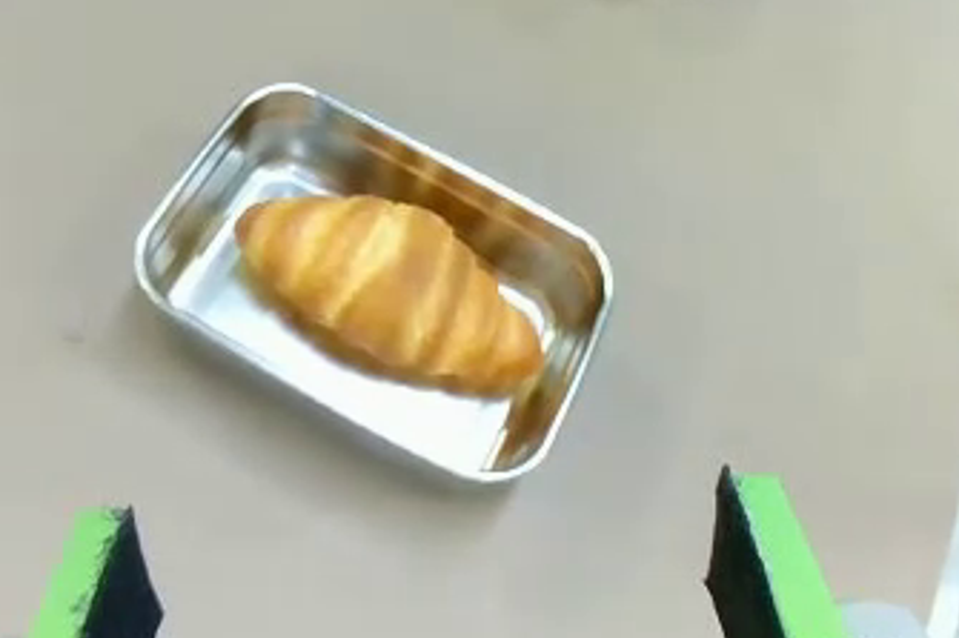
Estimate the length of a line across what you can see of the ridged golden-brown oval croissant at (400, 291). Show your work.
True size ≈ 14.7 cm
Opposite edges: (243, 213), (540, 361)
Size in the image = sqrt((540 - 243)^2 + (361 - 213)^2) = 332 px
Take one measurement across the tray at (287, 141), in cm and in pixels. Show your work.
True size ≈ 19.3 cm
Opposite edges: (184, 177), (574, 388)
Size in the image = sqrt((574 - 184)^2 + (388 - 177)^2) = 443 px
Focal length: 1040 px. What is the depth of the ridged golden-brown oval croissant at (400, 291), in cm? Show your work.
Distance from the camera = focal length * true size / size in the image = 1040 * 14.7 / 332 = 46.0 cm
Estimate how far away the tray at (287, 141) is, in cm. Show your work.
Distance from the camera = focal length * true size / size in the image = 1040 * 19.3 / 443 = 45.3 cm
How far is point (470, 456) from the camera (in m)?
0.452
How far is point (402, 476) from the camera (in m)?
0.441
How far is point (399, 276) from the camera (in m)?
0.437
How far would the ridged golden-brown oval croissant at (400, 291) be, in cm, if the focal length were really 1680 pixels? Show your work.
Distance from the camera = focal length * true size / size in the image = 1680 * 14.7 / 332 = 74.4 cm
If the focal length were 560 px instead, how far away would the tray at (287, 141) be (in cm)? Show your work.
Distance from the camera = focal length * true size / size in the image = 560 * 19.3 / 443 = 24.4 cm
